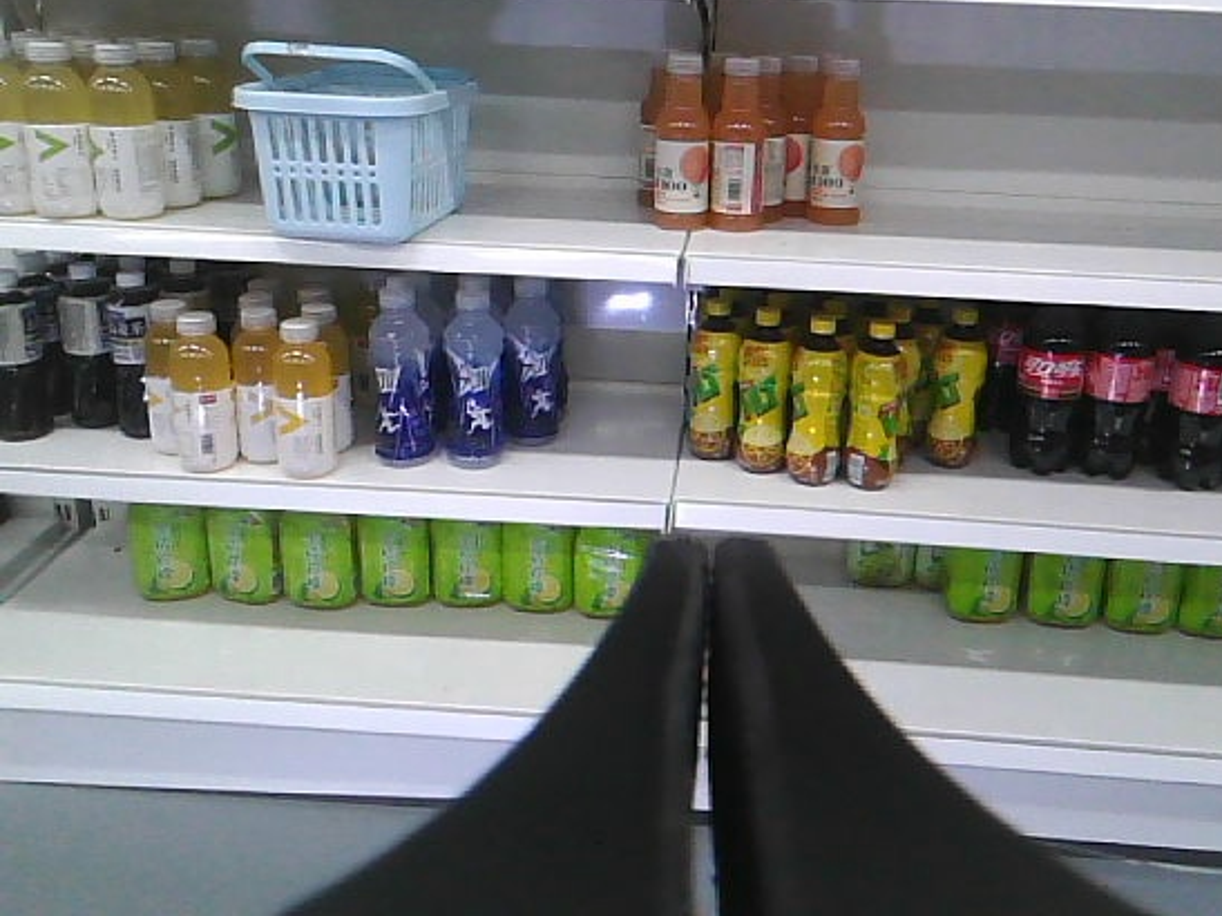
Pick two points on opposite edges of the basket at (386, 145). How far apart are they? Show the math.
Physical span ~ 23.5 cm
Opposite edges: (253, 138), (462, 150)
Span in pixels = sqrt((462 - 253)**2 + (150 - 138)**2) = 209 px
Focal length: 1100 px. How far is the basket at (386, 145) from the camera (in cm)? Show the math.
Distance from the camera = focal length * physical span / span in pixels = 1100 * 23.5 / 209 = 123.7 cm
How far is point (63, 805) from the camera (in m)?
1.344
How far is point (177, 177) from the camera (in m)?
1.272
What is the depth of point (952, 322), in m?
1.363
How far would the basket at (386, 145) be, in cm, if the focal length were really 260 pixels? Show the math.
Distance from the camera = focal length * physical span / span in pixels = 260 * 23.5 / 209 = 29.2 cm
